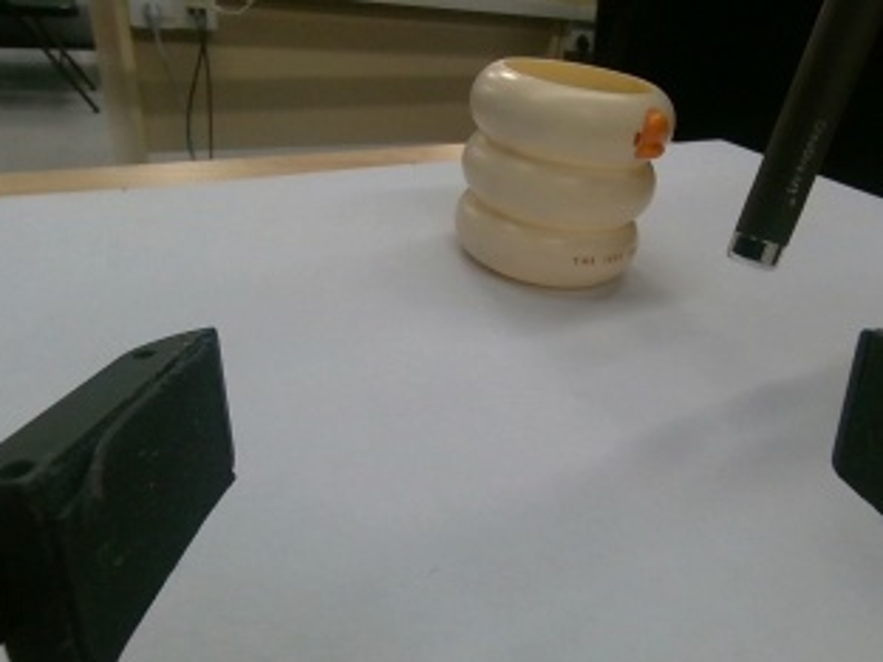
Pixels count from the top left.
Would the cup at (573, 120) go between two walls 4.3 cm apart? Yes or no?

No.

